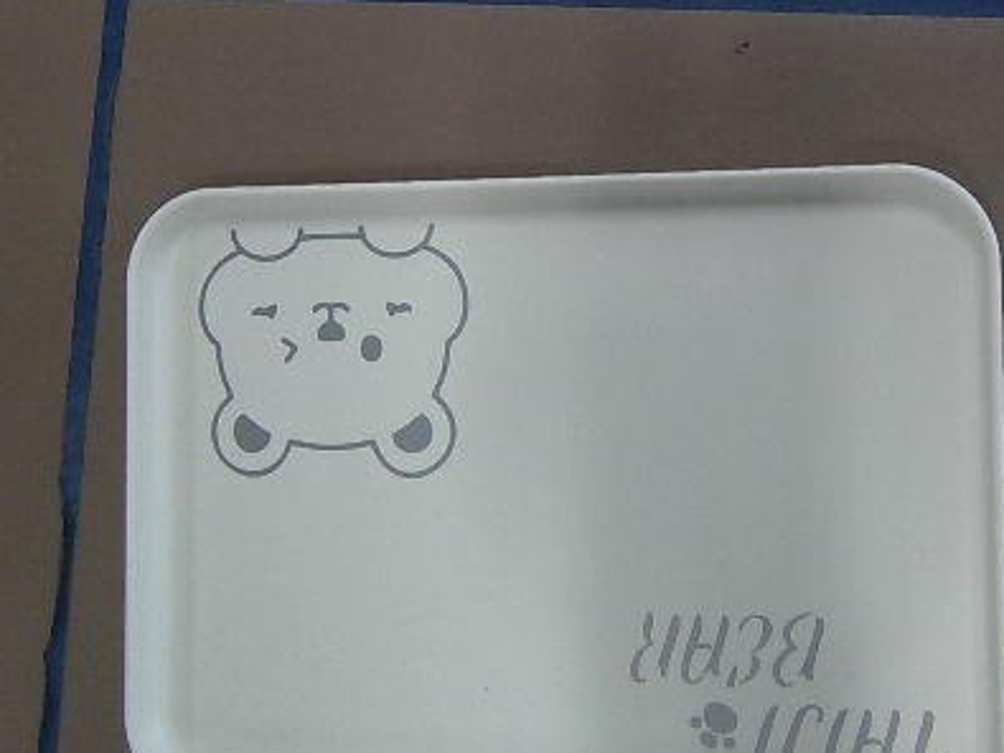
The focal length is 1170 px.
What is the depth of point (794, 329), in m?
0.399
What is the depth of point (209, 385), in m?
0.434
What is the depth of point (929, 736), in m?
0.386
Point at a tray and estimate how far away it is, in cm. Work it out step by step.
Location: (565, 507)
Endpoints: (128, 511), (1002, 511)
Size in the image = 1002 - 128 = 874 px
Physical size: about 31.2 cm
Distance from the camera = focal length * physical size / size in the image = 1170 * 31.2 / 874 = 41.8 cm
